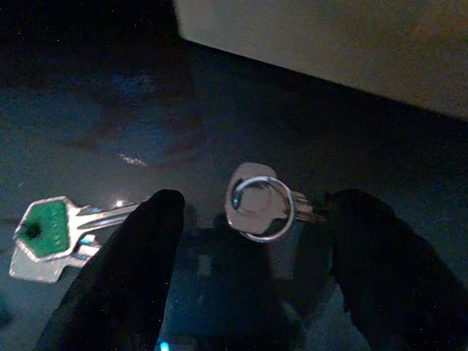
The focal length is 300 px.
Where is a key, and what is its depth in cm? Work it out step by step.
Position in the image: (259, 199)
Opposite edges: (246, 236), (287, 186)
Apparent size = √((287 − 246)² + (236 − 186)²) = 65 px
Real size ≈ 2.7 cm
Distance = focal length × real size / apparent size = 300 × 2.7 / 65 = 12.5 cm
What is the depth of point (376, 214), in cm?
8.0
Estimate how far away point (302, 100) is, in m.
0.138
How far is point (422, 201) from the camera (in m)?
0.128
